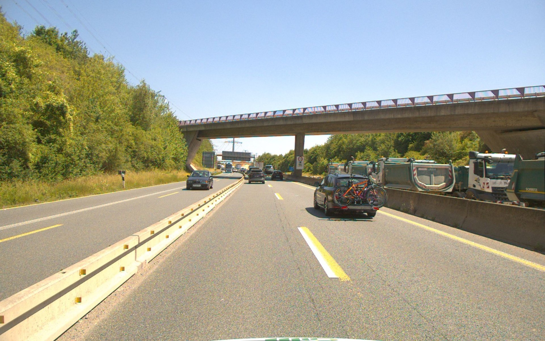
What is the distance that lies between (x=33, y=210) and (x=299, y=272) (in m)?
12.6

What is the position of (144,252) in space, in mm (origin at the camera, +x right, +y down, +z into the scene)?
(-2120, 1288, 7346)

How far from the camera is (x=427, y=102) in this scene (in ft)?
168

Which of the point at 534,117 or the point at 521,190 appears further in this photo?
the point at 534,117

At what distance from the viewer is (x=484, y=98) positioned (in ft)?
155

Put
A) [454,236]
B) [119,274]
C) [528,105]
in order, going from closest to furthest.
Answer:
[119,274] < [454,236] < [528,105]

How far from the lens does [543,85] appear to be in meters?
41.7

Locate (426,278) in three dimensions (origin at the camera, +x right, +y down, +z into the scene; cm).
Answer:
(216, 153, 663)

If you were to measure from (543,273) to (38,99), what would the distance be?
1056 inches

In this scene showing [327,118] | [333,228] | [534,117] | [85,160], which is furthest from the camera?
[327,118]

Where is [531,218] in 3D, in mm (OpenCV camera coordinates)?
(5657, 1077, 10189)

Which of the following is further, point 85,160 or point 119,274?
point 85,160

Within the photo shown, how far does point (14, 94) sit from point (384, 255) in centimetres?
2412

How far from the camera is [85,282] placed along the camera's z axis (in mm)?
4829

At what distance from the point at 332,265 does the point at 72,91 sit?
118ft

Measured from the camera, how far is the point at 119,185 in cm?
3302

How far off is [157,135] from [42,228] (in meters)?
45.1

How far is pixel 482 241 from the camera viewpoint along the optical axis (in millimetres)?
10380

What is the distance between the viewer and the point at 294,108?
2733 inches

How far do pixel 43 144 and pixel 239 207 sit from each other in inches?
523

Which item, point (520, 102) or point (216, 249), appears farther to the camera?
point (520, 102)

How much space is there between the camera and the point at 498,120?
48.2 meters

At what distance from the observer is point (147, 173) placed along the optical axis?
49.3 meters
